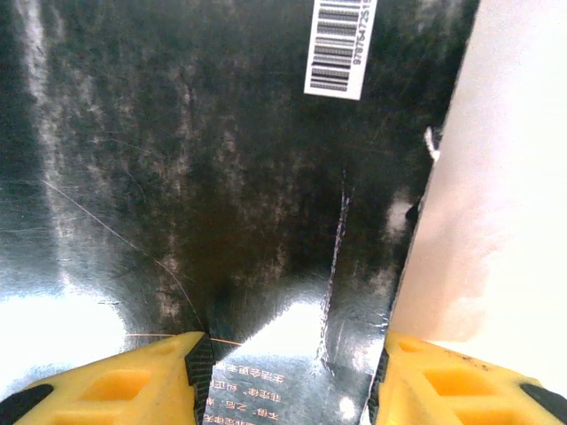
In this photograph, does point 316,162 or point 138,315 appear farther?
point 138,315

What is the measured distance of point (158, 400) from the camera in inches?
2.42

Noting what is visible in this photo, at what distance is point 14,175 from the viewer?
0.08 m

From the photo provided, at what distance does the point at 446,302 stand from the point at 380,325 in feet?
0.08

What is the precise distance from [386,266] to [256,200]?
3.1 centimetres

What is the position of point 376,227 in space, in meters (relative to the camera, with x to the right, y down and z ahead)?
(0.019, 0.002, 0.071)

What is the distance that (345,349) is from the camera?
8.1 cm

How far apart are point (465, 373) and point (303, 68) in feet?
0.22

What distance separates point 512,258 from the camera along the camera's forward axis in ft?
0.27

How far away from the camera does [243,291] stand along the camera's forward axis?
82mm

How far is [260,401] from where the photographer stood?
0.306 ft

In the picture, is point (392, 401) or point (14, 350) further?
point (14, 350)

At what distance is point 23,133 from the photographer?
3.14 inches

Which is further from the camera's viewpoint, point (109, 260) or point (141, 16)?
point (109, 260)

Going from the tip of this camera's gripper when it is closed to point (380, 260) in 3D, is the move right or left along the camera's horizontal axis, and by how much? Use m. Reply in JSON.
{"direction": "right", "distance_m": 0.020}

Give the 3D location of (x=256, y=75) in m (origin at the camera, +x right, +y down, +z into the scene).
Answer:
(-0.005, -0.027, 0.066)

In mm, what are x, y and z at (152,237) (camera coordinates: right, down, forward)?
(-31, 5, 83)

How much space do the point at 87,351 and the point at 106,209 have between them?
47 millimetres

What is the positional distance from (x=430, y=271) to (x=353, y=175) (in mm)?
37

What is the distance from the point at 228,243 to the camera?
0.08 meters

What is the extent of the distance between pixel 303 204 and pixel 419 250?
0.112ft

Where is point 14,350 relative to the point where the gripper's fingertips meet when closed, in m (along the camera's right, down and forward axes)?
(-0.083, 0.006, 0.012)

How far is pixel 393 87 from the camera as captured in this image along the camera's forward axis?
0.202ft

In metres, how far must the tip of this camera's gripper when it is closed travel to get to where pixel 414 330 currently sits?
0.04
